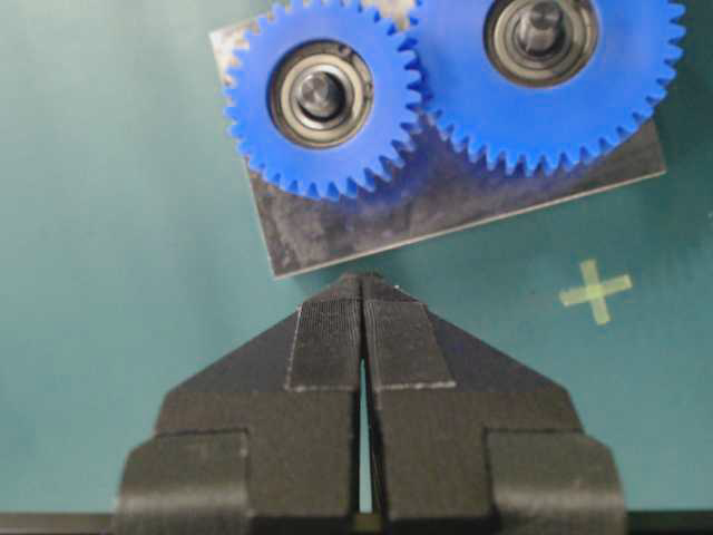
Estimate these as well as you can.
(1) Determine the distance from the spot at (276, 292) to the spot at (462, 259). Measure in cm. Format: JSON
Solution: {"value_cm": 7.7}
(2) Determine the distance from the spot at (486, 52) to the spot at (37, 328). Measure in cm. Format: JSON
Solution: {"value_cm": 22.4}
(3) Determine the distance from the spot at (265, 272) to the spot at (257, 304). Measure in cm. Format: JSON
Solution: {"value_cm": 1.4}
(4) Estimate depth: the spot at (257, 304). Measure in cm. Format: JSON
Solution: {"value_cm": 30.2}
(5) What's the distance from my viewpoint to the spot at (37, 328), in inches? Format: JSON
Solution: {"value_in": 12.6}
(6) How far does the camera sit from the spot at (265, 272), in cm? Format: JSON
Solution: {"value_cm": 30.1}
